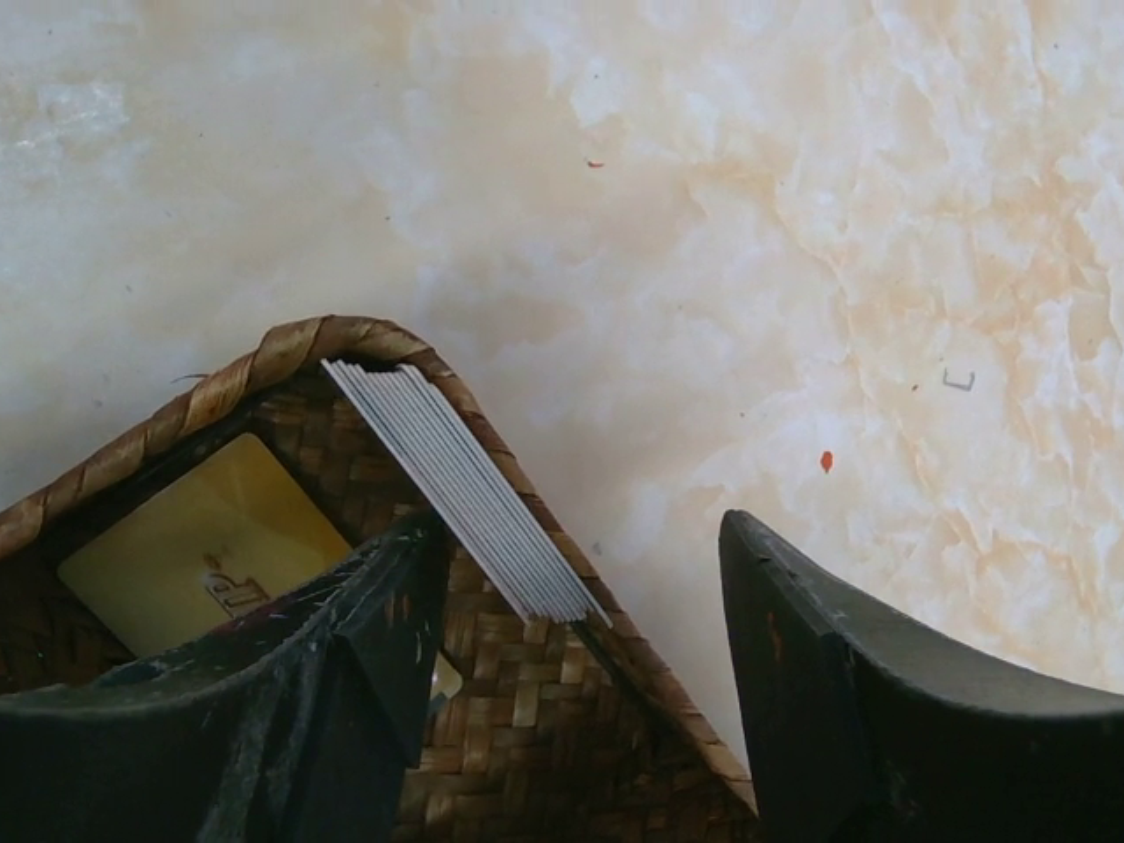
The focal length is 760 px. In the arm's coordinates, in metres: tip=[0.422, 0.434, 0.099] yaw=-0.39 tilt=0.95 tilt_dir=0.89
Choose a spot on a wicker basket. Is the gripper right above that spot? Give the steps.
Wicker basket: at (575, 754)
Spot straight below the gripper: (579, 531)
Gap right in the picture ≈ 0.028 m
Gap up in the picture ≈ -0.076 m
Picture right, in the arm's axes = (cos(yaw), sin(yaw)) = (cos(-0.39), sin(-0.39)) = (0.925, -0.380)
Picture up, in the arm's axes = (-sin(yaw), cos(yaw)) = (0.380, 0.925)
Move = gap right * picture right + gap up * picture up = 0.028 * (0.925, -0.380) + (-0.076) * (0.380, 0.925) = (-0.003, -0.081) m
Target = tip + move = (0.422, 0.434) + (-0.003, -0.081) = (0.419, 0.353) m
Distance to move = sqrt((-0.003)^2 + (-0.081)^2) = 0.081 m
Lined up (within 0.02 m)? 0.081 >= 0.02, so no
